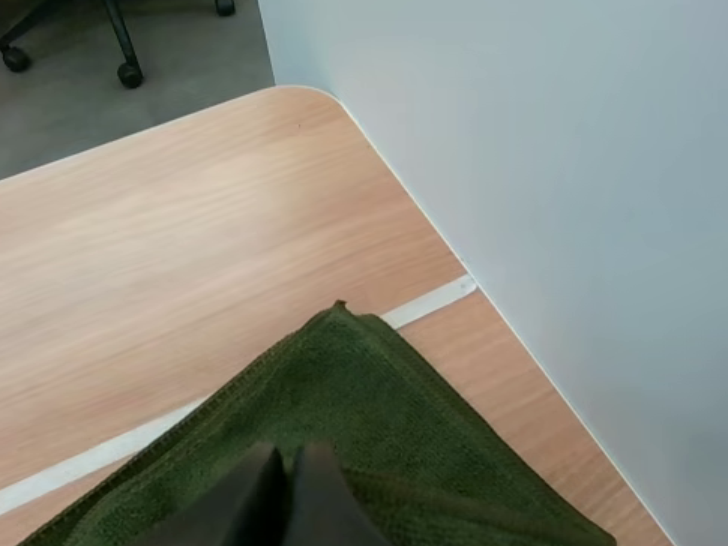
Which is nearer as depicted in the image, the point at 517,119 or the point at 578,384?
the point at 517,119

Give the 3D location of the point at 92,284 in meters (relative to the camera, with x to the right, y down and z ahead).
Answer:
(-0.159, 0.007, 0.337)

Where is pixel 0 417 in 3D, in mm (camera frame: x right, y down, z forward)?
(-186, 74, 290)

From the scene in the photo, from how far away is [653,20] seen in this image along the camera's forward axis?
0.488 feet

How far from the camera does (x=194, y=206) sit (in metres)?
0.371

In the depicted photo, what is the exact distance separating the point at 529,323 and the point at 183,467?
0.182m

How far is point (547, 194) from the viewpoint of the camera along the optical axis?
228mm

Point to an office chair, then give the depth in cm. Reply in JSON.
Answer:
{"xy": [114, 3], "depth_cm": 163.7}

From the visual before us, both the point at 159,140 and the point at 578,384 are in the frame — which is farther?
the point at 159,140

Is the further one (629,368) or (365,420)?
(365,420)

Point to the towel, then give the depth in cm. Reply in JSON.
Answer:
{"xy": [383, 393], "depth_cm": 28.6}

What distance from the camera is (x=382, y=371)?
0.956 feet

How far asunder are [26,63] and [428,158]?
1.777 metres

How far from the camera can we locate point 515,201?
255 mm

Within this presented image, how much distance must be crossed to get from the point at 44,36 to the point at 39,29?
0.150ft

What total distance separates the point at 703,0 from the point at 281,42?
41.0 cm

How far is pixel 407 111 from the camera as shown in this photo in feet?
1.062

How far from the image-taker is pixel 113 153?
0.401 meters

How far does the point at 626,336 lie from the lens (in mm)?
217
